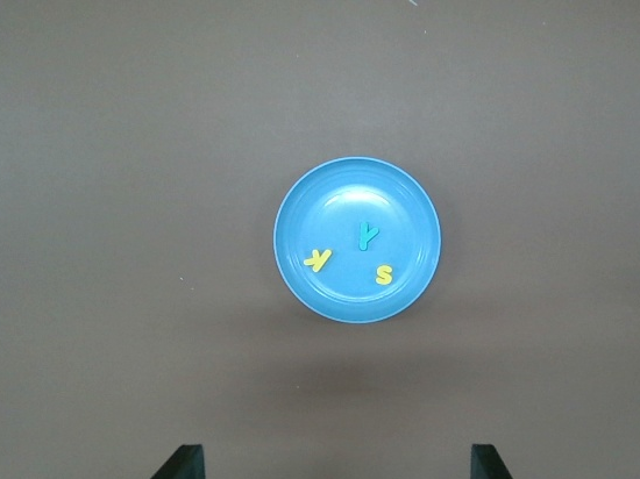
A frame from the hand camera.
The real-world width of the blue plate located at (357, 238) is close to 20 centimeters.
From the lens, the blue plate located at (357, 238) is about 55 centimeters away.
